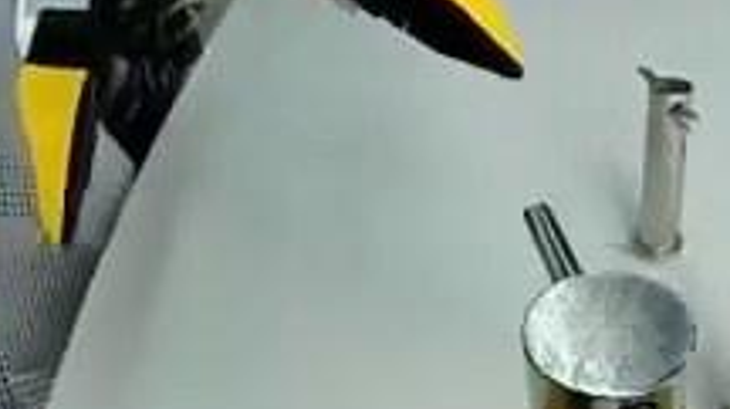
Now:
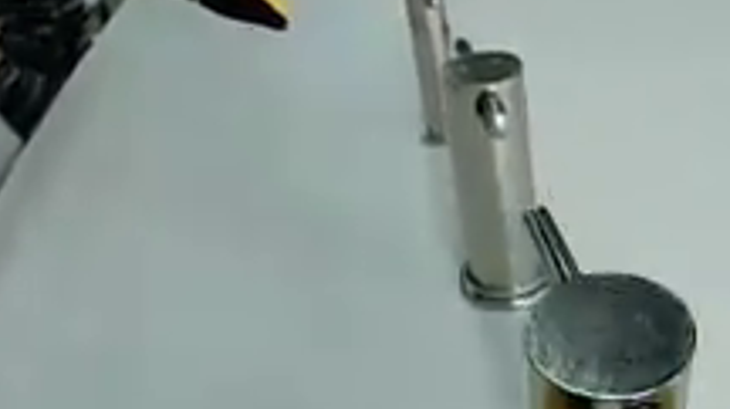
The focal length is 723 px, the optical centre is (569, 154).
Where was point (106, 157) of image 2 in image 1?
[252, 208]
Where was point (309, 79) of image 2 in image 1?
[485, 142]
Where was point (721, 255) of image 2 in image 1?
out of view
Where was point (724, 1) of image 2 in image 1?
out of view
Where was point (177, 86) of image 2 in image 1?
[325, 123]
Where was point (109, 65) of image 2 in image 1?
[236, 79]
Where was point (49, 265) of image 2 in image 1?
[199, 351]
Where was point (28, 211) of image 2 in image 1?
[160, 266]
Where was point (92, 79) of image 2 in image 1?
[217, 93]
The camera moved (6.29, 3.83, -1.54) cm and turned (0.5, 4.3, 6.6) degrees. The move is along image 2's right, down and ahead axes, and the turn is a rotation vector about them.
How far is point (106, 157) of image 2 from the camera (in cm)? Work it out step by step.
Same point in image 1: (252, 208)
Lens distortion: too large to triangulate
Depth by eye ~ 27.3 cm
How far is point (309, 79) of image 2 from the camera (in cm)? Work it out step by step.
Same point in image 1: (485, 142)
Lens distortion: too large to triangulate
Depth by eye ~ 32.3 cm
